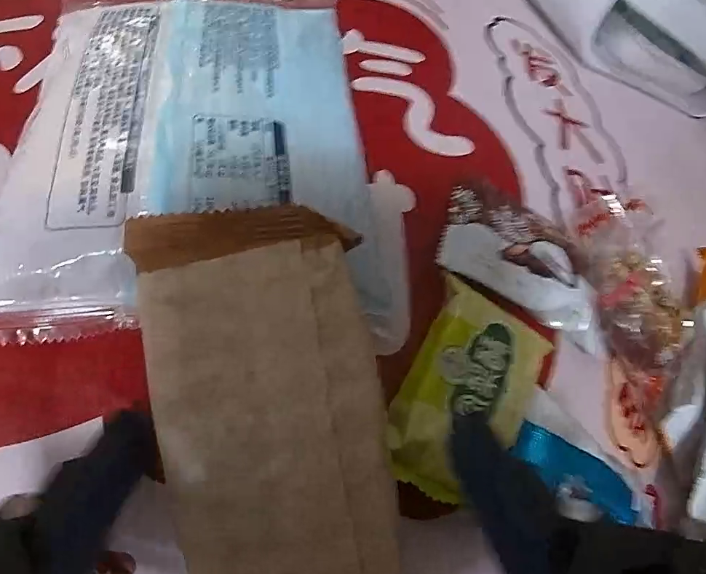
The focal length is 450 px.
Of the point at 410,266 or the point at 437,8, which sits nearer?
the point at 410,266

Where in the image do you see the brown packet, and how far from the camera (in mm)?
(274, 446), 99 mm

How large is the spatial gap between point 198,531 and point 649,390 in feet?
0.61

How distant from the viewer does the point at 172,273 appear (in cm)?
10.4

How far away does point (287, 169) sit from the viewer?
0.13 meters

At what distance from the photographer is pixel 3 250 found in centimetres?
10.0

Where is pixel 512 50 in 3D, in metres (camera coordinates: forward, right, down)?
(0.255, 0.110, -0.155)

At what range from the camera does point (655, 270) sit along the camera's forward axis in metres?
0.16

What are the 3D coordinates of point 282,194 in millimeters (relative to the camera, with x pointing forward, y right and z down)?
(129, -21, -27)

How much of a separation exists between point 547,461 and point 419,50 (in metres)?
0.21

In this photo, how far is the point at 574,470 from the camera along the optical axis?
0.415 feet

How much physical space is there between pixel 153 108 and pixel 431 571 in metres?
0.17

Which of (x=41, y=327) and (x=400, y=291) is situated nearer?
(x=41, y=327)

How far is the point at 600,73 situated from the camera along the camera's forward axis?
292mm

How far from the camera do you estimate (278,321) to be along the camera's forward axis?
10.6cm

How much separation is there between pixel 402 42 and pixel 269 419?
21.0 centimetres

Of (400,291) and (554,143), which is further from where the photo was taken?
(554,143)

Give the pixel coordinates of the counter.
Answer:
(680, 213)

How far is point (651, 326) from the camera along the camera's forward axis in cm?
15.7
